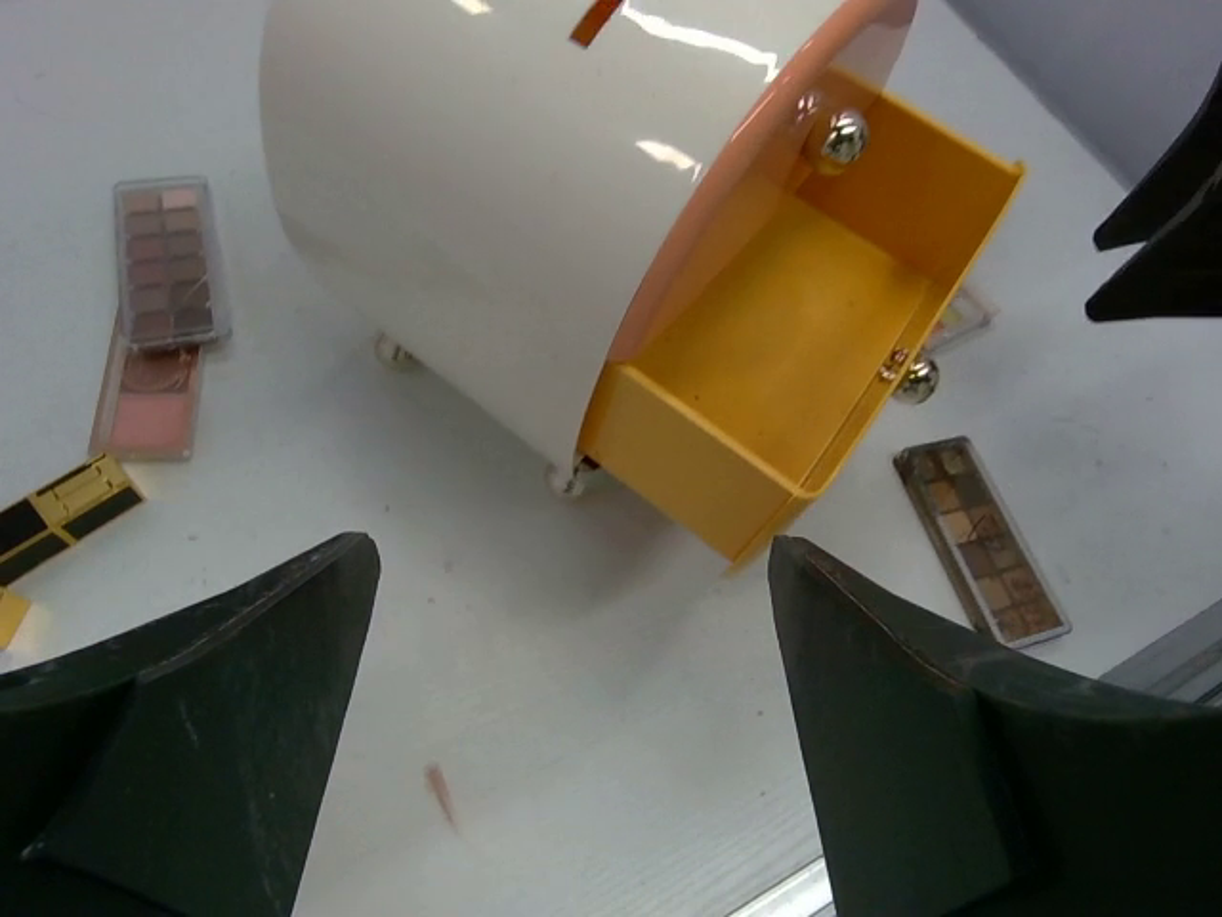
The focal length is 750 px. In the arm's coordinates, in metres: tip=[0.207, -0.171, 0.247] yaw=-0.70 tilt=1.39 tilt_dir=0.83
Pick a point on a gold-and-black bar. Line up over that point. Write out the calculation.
Gold-and-black bar: pixel (44, 524)
Spot straight below the gripper: (487, 739)
Gap right in the picture ≈ -0.211 m
Gap up in the picture ≈ 0.083 m
Picture right, in the arm's axes = (cos(yaw), sin(yaw)) = (cos(-0.70), sin(-0.70)) = (0.765, -0.644)
Picture up, in the arm's axes = (-sin(yaw), cos(yaw)) = (0.644, 0.765)
Move = gap right × picture right + gap up × picture up = -0.211 × (0.765, -0.644) + 0.083 × (0.644, 0.765) = (-0.108, 0.199) m
New position = tip + move = (0.207, -0.171) + (-0.108, 0.199) = (0.099, 0.028) m
Distance to move = √((-0.108)² + 0.199²) = 0.226 m
Lined up before moving (within 0.02 m)? 0.226 ≥ 0.02, so no
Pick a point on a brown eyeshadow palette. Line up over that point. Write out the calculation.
Brown eyeshadow palette: pixel (986, 558)
Spot straight below the gripper: (487, 739)
Gap right in the picture ≈ 0.282 m
Gap up in the picture ≈ 0.107 m
Picture right, in the arm's axes = (cos(yaw), sin(yaw)) = (cos(-0.70), sin(-0.70)) = (0.765, -0.644)
Picture up, in the arm's axes = (-sin(yaw), cos(yaw)) = (0.644, 0.765)
Move = gap right × picture right + gap up × picture up = 0.282 × (0.765, -0.644) + 0.107 × (0.644, 0.765) = (0.285, -0.100) m
New position = tip + move = (0.207, -0.171) + (0.285, -0.100) = (0.492, -0.271) m
Distance to move = √(0.285² + (-0.100)²) = 0.302 m
Lined up before moving (within 0.02 m)? 0.302 ≥ 0.02, so no
